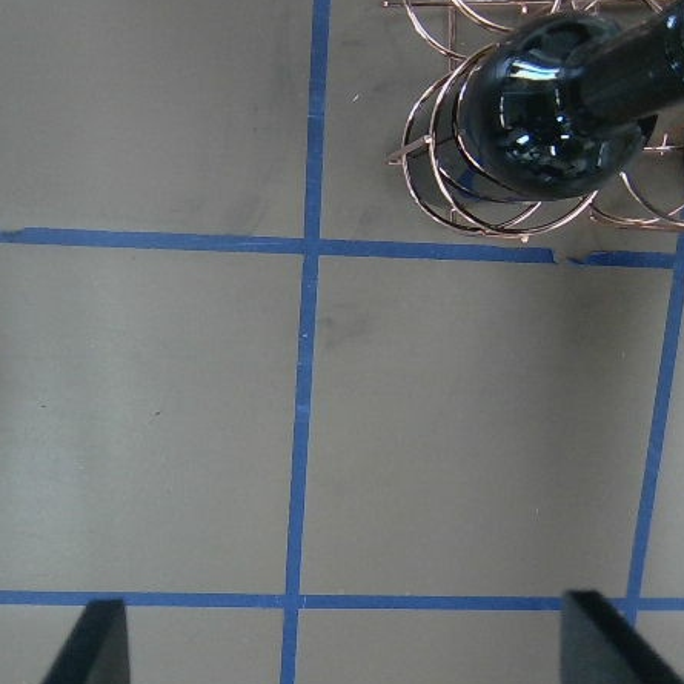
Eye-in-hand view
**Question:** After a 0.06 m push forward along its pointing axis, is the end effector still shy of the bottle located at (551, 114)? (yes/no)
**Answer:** yes

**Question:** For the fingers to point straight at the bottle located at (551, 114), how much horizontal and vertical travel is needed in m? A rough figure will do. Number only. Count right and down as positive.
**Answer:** +0.08, -0.13

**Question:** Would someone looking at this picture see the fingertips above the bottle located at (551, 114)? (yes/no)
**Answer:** no

